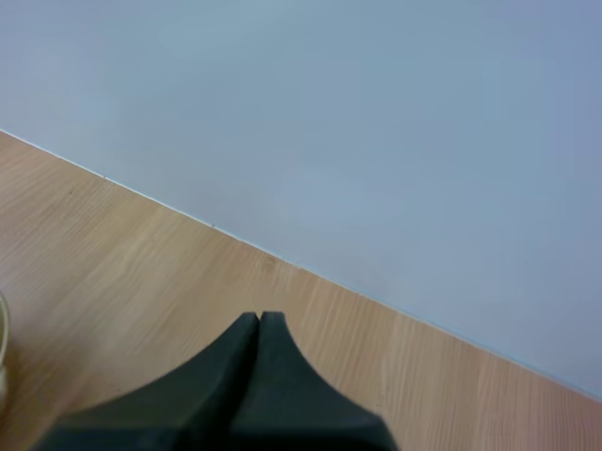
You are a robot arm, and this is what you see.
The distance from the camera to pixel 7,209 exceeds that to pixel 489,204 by one hundred twenty-seven millimetres.
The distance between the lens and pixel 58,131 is three hundred seventy-five millimetres.
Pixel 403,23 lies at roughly one hundred seventy-six millimetres from the camera.
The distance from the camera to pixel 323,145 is two hundred forty-eight millimetres.
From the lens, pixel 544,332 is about two hundred eighty-seven millimetres away.
